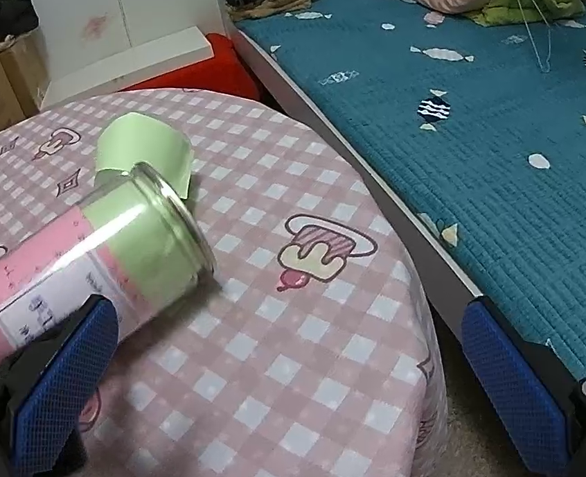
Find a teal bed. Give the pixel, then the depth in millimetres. (563, 159), 633 mm
